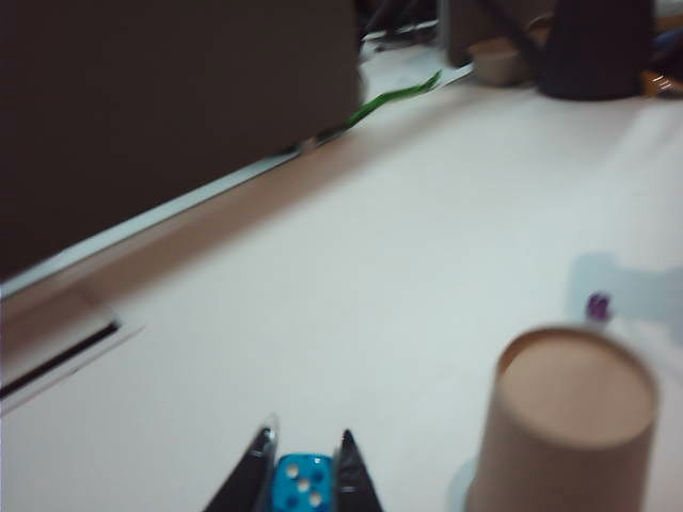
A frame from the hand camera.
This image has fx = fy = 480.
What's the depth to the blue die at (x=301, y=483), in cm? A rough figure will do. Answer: The distance from the camera to the blue die at (x=301, y=483) is 10 cm.
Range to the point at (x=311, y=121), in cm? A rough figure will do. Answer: Relative to the camera, the point at (x=311, y=121) sits at a depth of 61 cm.
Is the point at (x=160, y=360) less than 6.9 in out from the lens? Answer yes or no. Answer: no
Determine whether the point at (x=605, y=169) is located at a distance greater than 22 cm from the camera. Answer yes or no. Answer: yes
